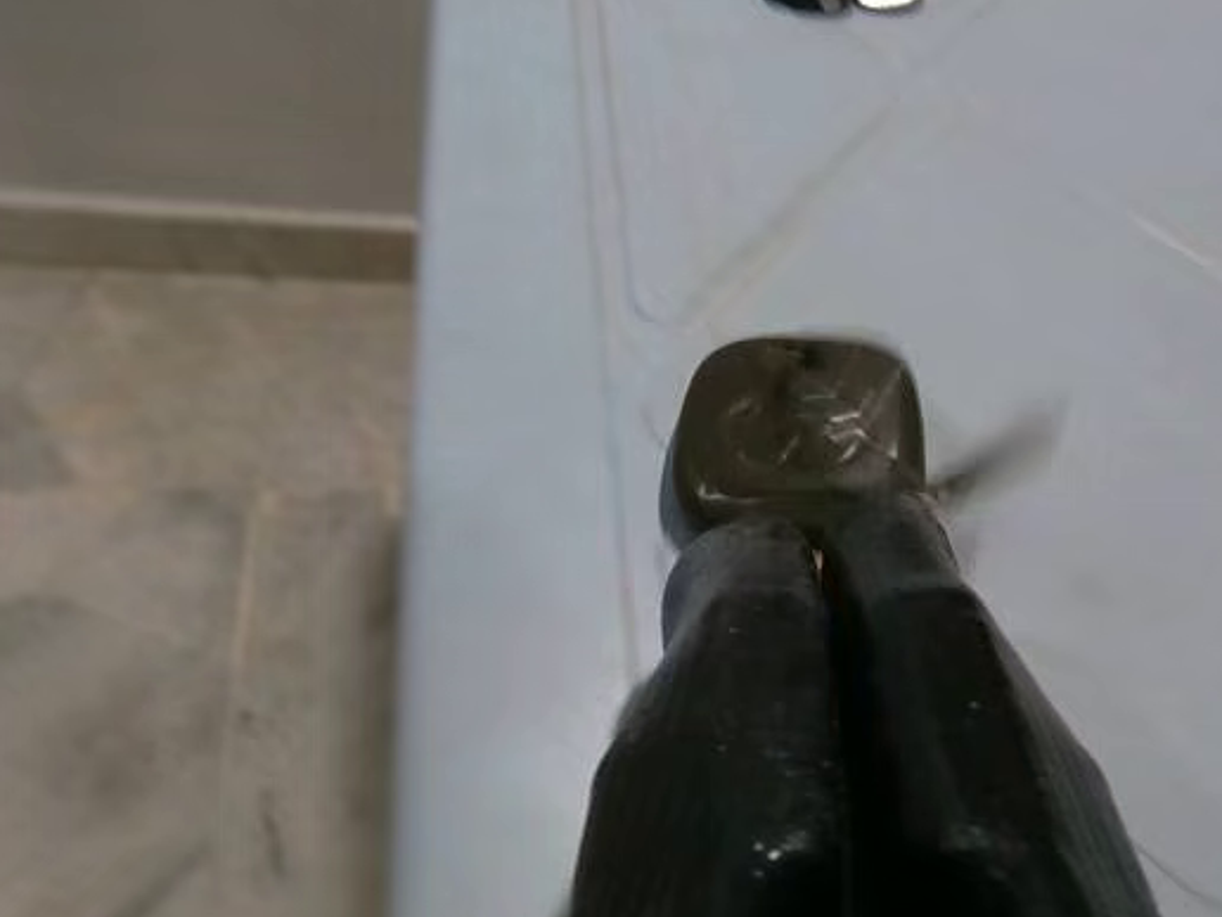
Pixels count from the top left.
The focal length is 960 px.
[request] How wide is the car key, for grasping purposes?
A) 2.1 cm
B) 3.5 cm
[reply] B
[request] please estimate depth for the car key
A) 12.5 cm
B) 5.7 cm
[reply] A
